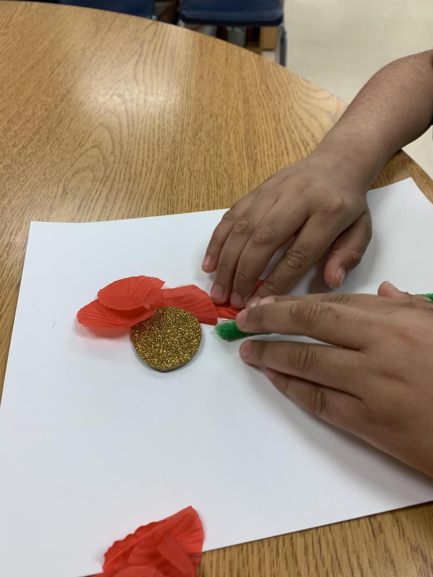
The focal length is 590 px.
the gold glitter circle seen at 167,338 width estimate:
4.6 cm
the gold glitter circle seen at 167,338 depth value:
39.3 cm
